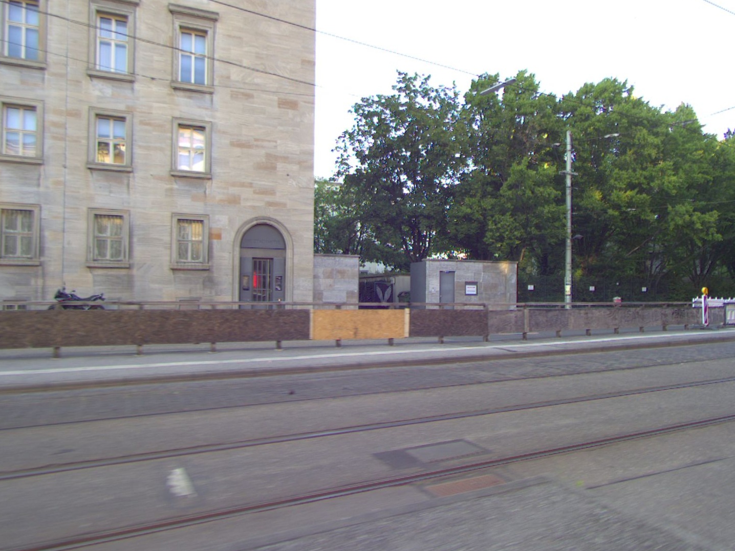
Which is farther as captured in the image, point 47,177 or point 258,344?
point 47,177

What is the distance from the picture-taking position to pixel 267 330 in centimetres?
1121

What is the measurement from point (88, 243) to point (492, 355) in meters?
18.4

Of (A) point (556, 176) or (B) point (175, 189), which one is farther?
(A) point (556, 176)

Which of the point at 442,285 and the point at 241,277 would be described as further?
the point at 442,285

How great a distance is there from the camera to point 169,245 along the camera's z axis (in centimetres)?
2283

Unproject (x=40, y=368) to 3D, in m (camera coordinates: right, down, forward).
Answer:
(-5.22, 1.42, 8.06)

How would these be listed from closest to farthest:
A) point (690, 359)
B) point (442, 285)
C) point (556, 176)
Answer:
point (690, 359) → point (442, 285) → point (556, 176)

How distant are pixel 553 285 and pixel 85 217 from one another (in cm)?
2633

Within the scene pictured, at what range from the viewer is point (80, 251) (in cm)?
2161

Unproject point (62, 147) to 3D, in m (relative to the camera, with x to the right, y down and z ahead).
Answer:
(-12.89, -5.20, 21.38)

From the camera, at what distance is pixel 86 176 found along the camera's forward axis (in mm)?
21743

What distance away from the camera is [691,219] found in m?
28.9

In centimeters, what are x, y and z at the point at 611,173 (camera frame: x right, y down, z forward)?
(1454, -585, 2998)

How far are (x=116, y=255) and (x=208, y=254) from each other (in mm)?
3835

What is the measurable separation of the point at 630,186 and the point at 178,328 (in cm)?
2731

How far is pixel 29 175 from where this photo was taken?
2096 centimetres

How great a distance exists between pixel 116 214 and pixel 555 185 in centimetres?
2514

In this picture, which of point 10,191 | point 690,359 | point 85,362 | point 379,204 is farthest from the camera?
point 379,204

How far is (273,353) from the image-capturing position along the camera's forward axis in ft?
33.5

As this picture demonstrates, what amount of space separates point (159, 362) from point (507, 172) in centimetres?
2402

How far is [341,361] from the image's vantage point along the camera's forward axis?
941 cm

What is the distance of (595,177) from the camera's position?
32.9 meters
